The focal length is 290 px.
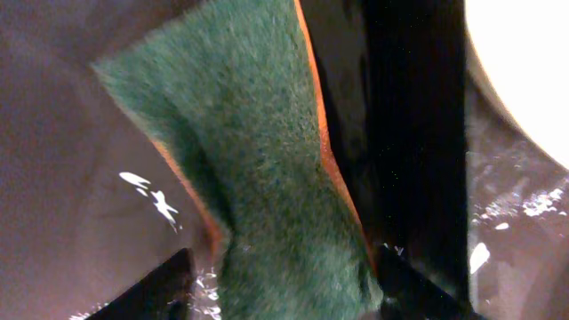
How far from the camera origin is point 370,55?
3.88 inches

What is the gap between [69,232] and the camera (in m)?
0.105

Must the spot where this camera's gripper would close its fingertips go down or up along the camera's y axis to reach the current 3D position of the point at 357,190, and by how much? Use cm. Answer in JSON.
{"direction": "up", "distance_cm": 2.2}

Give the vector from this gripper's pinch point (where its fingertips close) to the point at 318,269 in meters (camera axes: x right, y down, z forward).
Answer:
(0.014, 0.007, 0.013)

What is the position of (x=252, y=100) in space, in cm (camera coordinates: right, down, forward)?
(-1.1, -2.0, 9.8)

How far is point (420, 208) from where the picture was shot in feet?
0.362

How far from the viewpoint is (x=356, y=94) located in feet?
0.335

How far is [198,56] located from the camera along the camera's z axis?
0.095 metres

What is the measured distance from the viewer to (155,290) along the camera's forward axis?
2.68 inches

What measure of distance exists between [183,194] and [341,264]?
65 mm

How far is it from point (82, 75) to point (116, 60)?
0.012 metres

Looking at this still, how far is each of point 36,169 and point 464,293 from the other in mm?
169

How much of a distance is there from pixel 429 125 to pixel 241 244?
0.082 m

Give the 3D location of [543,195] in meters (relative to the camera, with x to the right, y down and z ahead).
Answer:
(0.098, 0.013, 0.108)

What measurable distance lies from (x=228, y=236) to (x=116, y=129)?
5.4cm

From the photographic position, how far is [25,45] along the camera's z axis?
0.092m

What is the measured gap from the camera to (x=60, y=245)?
10.6cm

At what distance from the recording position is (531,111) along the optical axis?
0.275 ft

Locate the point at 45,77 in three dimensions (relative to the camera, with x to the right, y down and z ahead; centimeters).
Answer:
(-7.8, -2.7, 9.4)

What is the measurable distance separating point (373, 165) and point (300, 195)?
2.9 centimetres

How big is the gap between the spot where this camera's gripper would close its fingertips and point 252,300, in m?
0.027

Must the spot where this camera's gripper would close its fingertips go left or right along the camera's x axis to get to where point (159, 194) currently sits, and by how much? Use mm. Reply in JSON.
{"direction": "left", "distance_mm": 44}
